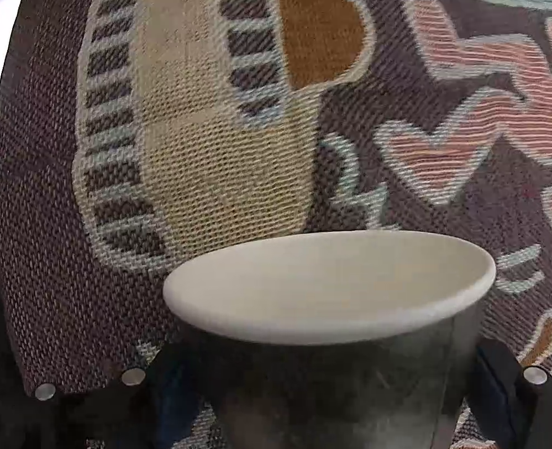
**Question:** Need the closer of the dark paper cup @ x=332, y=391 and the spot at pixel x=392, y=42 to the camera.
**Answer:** dark paper cup @ x=332, y=391

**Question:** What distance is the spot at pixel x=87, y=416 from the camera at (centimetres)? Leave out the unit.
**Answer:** 6.4

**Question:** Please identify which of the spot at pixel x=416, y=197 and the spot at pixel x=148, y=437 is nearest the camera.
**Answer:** spot at pixel x=148, y=437

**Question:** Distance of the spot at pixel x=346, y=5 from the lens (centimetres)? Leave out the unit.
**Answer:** 13.7

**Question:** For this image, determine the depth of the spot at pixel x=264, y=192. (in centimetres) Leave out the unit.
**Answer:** 13.3

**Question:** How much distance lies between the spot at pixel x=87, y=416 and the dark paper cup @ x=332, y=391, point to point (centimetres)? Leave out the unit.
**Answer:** 6.1

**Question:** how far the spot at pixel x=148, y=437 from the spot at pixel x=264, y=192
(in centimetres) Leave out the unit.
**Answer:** 9.7

